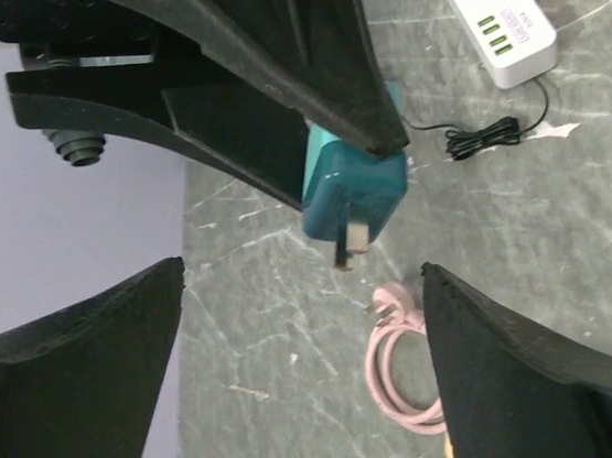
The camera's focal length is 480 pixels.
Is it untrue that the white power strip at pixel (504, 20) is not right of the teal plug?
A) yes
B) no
A) yes
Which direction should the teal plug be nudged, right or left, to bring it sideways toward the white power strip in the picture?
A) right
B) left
A) right
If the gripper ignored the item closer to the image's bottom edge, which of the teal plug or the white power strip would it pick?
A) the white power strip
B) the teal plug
A) the white power strip
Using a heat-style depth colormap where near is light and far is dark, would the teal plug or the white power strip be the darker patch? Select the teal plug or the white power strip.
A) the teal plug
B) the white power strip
B) the white power strip
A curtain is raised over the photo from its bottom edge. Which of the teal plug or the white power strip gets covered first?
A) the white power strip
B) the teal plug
B) the teal plug
